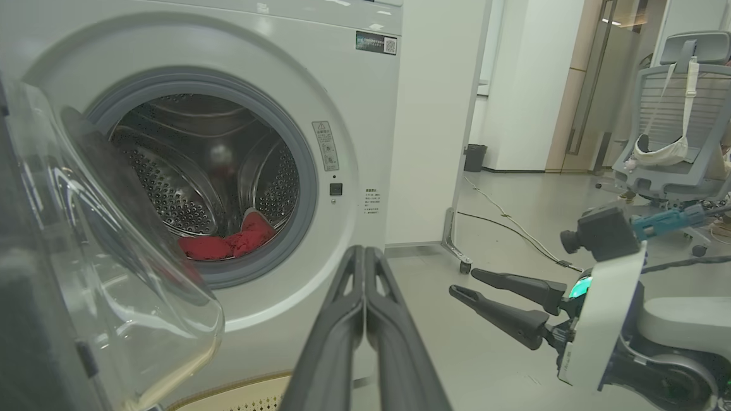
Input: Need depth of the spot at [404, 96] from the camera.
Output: 1056 millimeters
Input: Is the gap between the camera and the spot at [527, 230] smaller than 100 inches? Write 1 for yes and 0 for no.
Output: 1
